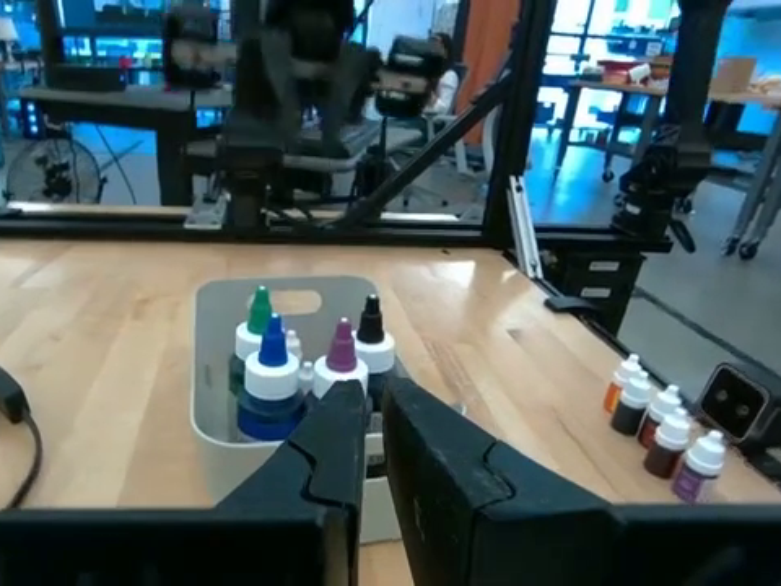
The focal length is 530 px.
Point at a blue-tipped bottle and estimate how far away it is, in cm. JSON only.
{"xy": [269, 397], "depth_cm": 25.6}
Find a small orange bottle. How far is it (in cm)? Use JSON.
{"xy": [630, 367], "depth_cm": 39.9}
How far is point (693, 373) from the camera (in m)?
2.08
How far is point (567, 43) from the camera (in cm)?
413.2
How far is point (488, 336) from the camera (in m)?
0.52
